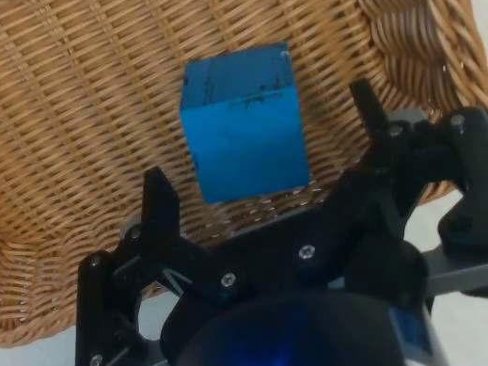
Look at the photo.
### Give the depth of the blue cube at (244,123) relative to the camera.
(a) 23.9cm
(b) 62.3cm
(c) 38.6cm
a

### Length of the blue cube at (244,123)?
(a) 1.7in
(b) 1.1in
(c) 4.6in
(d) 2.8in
d

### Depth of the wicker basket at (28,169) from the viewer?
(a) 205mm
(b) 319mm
b

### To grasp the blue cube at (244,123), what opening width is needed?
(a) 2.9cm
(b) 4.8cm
b

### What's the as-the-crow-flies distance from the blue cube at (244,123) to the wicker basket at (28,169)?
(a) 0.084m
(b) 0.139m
b

